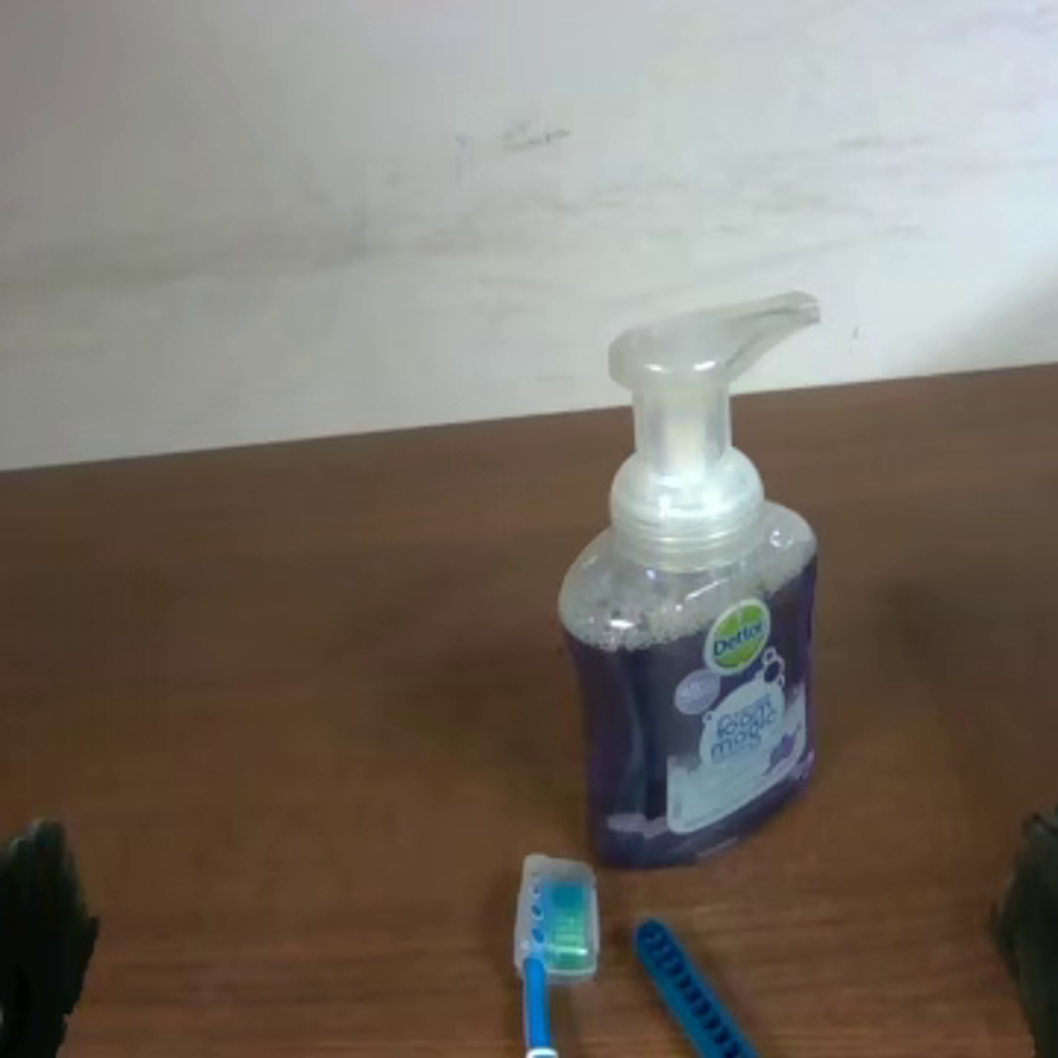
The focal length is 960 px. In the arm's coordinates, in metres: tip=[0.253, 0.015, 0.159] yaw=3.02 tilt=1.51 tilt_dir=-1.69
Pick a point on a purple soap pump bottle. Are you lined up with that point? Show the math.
Purple soap pump bottle: at (683, 603)
Where the gripper would land if lowered straight down: below the picture
Error right in the picture ≈ 0.029 m
Error up in the picture ≈ 0.146 m
Picture right, in the arm's axes = (cos(yaw), sin(yaw)) = (cos(3.02), sin(3.02)) = (-0.993, 0.121)
Picture up, in the arm's axes = (-sin(yaw), cos(yaw)) = (-0.121, -0.993)
Move = error right × picture right + error up × picture up = 0.029 × (-0.993, 0.121) + 0.146 × (-0.121, -0.993) = (-0.046, -0.141) m
New position = tip + move = (0.253, 0.015) + (-0.046, -0.141) = (0.207, -0.126) m
Length of the move = √((-0.046)² + (-0.141)²) = 0.148 m
Lined up (within 0.02 m)? 0.148 ≥ 0.02, so no
